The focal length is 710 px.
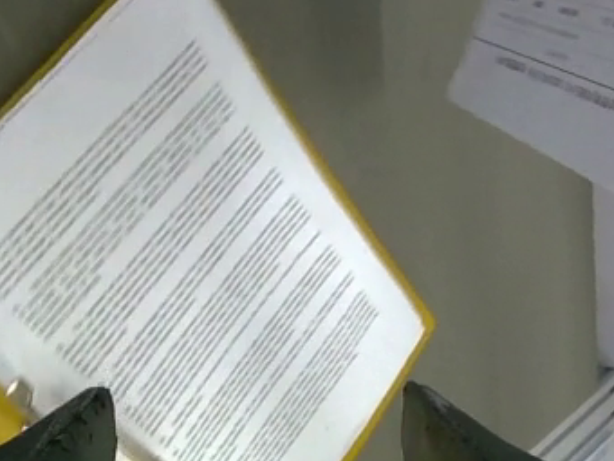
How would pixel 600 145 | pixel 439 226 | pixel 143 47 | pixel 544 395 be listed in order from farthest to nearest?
pixel 544 395 → pixel 439 226 → pixel 143 47 → pixel 600 145

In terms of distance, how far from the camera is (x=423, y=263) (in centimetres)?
53.4

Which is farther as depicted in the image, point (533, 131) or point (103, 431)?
point (533, 131)

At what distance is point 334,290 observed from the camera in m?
0.453

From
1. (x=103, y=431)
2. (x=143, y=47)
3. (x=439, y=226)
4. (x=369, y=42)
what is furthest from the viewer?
(x=439, y=226)

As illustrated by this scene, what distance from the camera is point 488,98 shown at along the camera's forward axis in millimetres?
359

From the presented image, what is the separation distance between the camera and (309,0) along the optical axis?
0.439 meters

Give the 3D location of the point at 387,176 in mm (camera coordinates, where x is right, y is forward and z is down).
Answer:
(54, 498, -36)

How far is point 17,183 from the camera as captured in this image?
1.009ft

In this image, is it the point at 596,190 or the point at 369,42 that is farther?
the point at 596,190

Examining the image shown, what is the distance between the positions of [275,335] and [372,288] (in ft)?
0.289

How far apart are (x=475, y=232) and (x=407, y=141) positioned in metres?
0.115

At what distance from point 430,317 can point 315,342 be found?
121 mm

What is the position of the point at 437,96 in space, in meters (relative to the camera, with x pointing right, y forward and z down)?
(0.094, 0.535, -0.096)

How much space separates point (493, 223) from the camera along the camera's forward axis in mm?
599

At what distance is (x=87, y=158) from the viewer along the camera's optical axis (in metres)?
0.330

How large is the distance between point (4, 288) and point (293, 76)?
0.693ft

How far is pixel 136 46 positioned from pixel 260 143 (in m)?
0.093

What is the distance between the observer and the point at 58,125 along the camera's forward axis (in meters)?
0.319

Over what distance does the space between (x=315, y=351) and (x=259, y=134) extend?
0.139 m

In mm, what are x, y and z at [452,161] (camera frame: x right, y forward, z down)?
(109, 553, -50)

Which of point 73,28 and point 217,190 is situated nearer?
point 73,28

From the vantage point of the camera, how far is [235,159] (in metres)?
0.394
